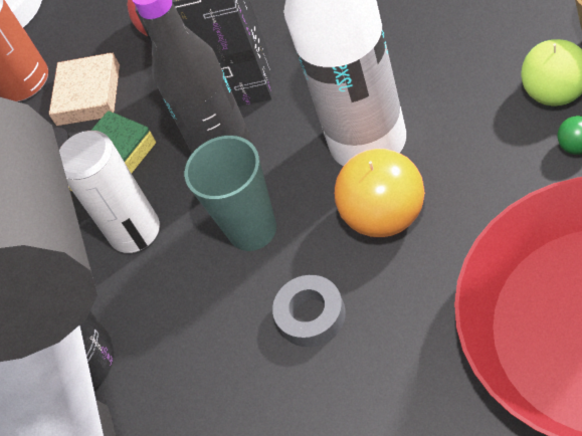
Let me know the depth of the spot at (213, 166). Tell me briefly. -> Estimated at 91.3 cm.
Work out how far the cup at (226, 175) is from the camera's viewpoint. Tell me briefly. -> Depth: 92.8 cm.
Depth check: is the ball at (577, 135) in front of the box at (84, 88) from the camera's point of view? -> Yes.
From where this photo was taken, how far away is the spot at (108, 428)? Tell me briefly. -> Around 76.5 cm.
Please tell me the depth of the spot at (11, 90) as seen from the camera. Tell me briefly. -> Around 110.9 cm.
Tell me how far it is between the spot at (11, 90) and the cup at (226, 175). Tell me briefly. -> Straight line: 32.6 cm.
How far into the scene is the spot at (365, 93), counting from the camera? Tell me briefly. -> About 87.9 cm from the camera.
